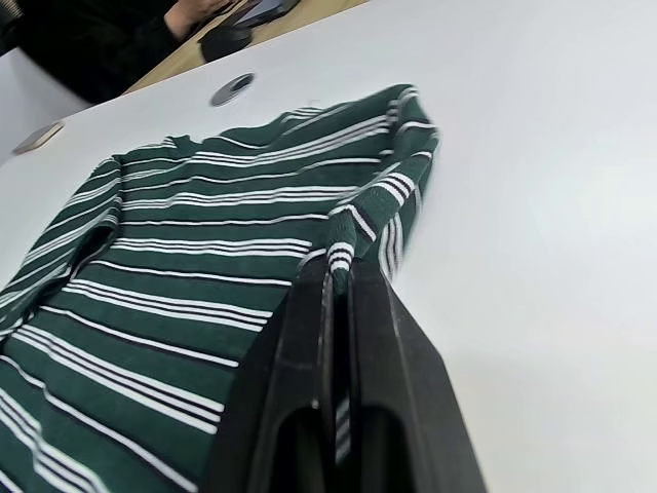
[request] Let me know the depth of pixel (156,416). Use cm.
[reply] Approx. 13.3 centimetres.
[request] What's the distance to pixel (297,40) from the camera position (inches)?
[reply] Approx. 13.7 inches.
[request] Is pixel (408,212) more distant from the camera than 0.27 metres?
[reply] No.
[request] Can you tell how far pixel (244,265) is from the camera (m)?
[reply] Approx. 0.164 metres.
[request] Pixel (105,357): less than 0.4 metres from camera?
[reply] Yes.
